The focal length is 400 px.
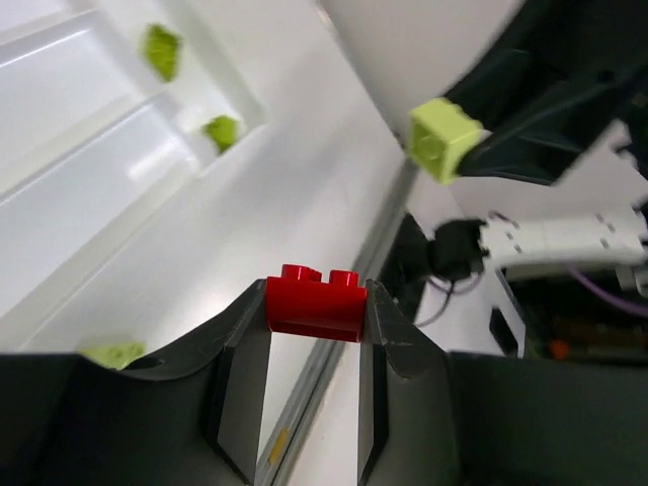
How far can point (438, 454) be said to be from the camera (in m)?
0.041

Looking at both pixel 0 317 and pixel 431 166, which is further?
pixel 0 317

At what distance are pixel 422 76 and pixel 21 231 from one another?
2.203 feet

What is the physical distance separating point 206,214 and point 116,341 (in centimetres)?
15.3

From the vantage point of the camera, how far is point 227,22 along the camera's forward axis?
1.633 ft

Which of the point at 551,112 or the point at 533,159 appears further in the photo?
the point at 533,159

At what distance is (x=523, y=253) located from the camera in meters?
0.541

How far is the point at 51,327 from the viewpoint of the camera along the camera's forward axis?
0.298 m

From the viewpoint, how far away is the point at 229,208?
1.459 feet

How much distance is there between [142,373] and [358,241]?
557 millimetres

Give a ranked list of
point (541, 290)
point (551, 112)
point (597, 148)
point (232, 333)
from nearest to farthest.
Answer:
1. point (232, 333)
2. point (551, 112)
3. point (597, 148)
4. point (541, 290)

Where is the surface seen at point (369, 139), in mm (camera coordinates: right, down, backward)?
(79, -189, -698)

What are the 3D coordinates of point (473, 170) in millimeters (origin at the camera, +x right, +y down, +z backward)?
(79, -40, -209)

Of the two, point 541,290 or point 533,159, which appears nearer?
point 533,159

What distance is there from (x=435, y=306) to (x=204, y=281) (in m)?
0.480

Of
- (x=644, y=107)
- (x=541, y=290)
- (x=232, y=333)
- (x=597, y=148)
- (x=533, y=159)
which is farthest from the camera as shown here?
(x=541, y=290)

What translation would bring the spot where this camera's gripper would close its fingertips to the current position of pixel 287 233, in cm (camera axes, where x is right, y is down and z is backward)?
(-4.1, -3.3, -35.4)

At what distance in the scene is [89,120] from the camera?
13.63 inches

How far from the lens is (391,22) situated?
0.689 metres

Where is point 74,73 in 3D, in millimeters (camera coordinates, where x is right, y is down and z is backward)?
(-218, -151, -344)

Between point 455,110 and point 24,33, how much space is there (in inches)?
13.74

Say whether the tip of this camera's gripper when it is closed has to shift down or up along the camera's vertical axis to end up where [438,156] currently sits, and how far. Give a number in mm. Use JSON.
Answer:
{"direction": "up", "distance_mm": 63}

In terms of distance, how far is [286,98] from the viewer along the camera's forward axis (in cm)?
55.3

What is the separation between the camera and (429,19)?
0.664 meters

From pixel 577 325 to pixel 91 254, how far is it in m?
4.598

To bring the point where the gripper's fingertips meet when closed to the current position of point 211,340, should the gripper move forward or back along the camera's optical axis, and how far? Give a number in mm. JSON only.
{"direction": "back", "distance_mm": 60}

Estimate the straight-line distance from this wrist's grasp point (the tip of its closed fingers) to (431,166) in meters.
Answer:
0.107
